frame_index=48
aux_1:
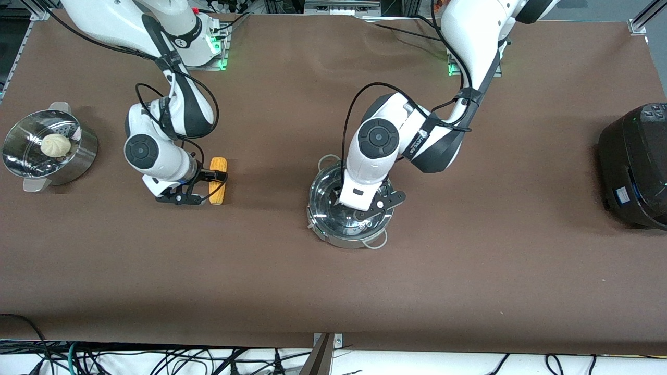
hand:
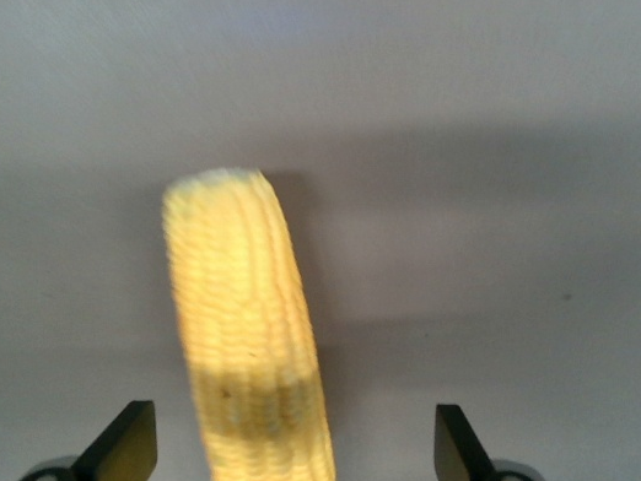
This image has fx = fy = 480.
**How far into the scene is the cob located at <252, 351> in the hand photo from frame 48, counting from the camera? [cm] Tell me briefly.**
About 16.5 cm from the camera.

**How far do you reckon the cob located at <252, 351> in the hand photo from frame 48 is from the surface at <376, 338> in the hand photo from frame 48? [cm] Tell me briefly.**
Around 6.7 cm, point to point.

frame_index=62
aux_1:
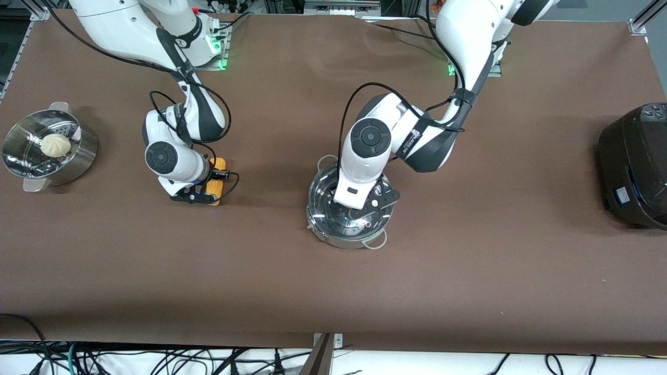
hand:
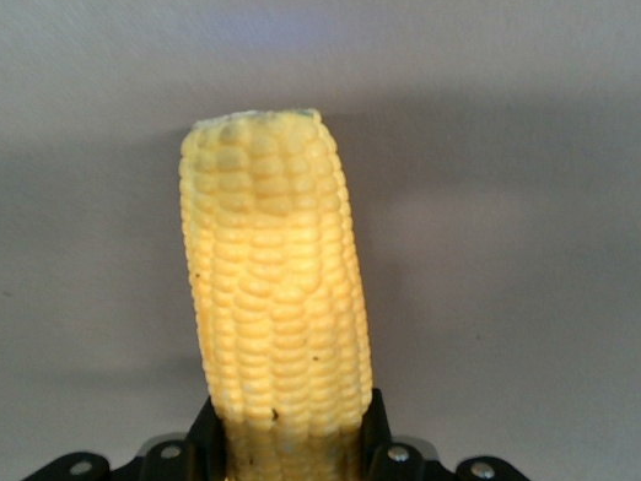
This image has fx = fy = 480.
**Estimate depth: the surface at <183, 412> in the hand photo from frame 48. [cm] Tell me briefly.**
Roughly 22.2 cm from the viewpoint.

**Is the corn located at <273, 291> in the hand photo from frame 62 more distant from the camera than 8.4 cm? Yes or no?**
yes

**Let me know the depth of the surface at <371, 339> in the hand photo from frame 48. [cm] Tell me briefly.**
I'd estimate 21.0 cm.

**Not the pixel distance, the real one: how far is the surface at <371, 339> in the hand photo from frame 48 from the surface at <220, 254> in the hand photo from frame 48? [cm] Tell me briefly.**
Around 8.5 cm, point to point.

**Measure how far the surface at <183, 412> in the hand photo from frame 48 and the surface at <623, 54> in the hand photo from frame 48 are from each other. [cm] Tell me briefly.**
Around 23.8 cm, point to point.

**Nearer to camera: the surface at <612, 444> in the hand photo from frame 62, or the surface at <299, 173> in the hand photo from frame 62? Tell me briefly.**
Closer: the surface at <299, 173> in the hand photo from frame 62

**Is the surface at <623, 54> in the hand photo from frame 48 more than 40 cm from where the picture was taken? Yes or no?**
no

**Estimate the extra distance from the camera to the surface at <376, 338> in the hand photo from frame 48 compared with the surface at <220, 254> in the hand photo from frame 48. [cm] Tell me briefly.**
5.0 cm.

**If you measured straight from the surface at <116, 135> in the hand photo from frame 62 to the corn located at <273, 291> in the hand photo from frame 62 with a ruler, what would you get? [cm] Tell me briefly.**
Best guess: 7.1 cm.

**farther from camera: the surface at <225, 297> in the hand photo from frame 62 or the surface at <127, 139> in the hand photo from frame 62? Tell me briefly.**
The surface at <127, 139> in the hand photo from frame 62.

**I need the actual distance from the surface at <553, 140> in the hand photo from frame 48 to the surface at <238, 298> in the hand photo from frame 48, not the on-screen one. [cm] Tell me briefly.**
About 13.5 cm apart.

